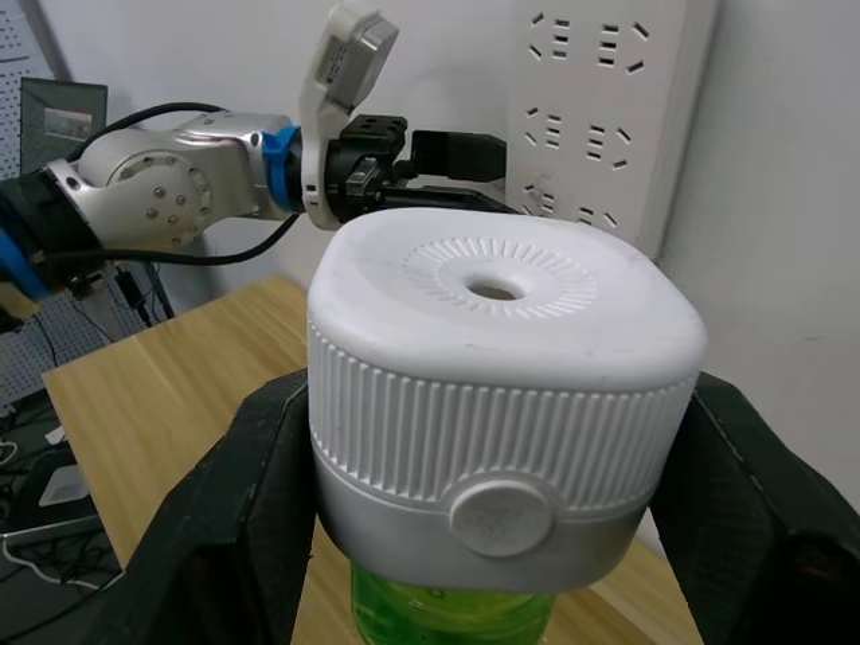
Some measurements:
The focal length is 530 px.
Rotating the picture 90 degrees counterclockwise, which would sit farther left, the mosquito repellent heater or the green liquid bottle seen at [450, 612]?
the mosquito repellent heater
Ranking the objects by how close they appear to the image's bottom edge, closest first, does the green liquid bottle seen at [450, 612] rank above the mosquito repellent heater?
yes
